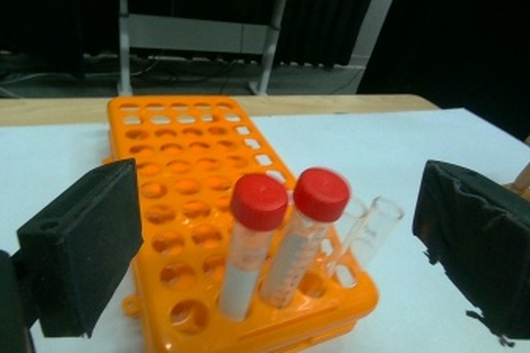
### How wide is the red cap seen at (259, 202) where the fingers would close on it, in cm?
2.0 cm

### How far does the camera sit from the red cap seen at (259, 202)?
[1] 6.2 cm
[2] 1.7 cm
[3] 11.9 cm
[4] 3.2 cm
[3]

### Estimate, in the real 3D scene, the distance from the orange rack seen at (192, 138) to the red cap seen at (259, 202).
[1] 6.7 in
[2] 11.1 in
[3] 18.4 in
[1]

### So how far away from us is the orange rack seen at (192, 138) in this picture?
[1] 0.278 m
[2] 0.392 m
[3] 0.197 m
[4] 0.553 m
[1]

